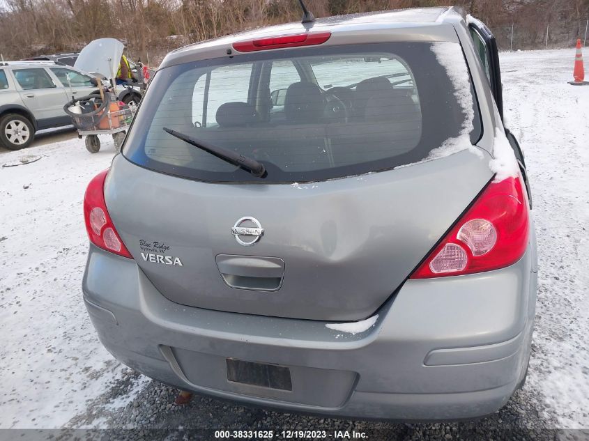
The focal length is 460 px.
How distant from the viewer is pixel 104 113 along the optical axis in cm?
842

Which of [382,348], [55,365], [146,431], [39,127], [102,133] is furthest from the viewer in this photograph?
[39,127]

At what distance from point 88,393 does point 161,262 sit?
115cm

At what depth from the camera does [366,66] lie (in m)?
1.97

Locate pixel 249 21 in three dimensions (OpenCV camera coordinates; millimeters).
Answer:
(-1907, -8522, 19484)

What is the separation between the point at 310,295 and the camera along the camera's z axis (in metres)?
1.61

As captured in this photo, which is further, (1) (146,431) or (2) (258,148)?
(1) (146,431)

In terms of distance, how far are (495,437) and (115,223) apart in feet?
6.17

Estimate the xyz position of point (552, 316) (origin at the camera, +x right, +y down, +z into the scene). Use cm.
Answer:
(155, 58, 274)

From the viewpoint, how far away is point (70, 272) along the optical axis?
12.7ft

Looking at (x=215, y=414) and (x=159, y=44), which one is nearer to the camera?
(x=215, y=414)

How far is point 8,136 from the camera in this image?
9.93 meters

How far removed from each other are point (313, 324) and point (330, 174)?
544 millimetres

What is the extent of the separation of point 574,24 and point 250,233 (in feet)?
130

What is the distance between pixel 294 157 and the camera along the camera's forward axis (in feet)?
5.62

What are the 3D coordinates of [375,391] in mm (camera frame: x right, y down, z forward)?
(282, 595, 1588)

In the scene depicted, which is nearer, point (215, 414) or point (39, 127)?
point (215, 414)

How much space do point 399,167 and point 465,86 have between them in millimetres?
441

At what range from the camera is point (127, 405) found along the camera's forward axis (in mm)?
2338

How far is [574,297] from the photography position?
290 centimetres

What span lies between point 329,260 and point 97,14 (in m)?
38.5

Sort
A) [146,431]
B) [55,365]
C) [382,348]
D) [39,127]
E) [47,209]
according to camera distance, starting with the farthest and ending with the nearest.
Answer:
[39,127], [47,209], [55,365], [146,431], [382,348]

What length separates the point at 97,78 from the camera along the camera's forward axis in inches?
357
